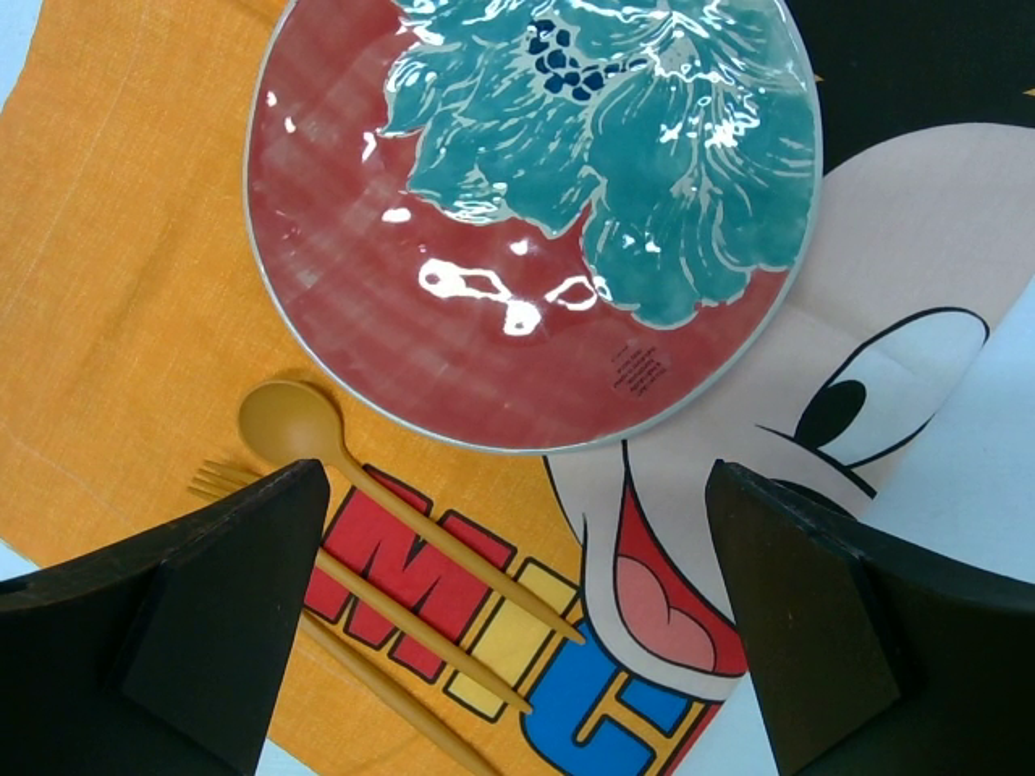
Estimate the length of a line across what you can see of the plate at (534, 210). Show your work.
Actual size ≈ 21.0 cm
Opposite edges: (249, 226), (811, 226)
Size in pixels = 811 - 249 = 562 px
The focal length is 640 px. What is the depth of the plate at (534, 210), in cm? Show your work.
Distance from the camera = focal length * actual size / size in pixels = 640 * 21.0 / 562 = 23.9 cm
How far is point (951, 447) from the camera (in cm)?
24.3
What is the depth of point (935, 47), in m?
0.23
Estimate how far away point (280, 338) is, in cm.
27.7
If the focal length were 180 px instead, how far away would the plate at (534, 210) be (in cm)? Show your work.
Distance from the camera = focal length * actual size / size in pixels = 180 * 21.0 / 562 = 6.7 cm
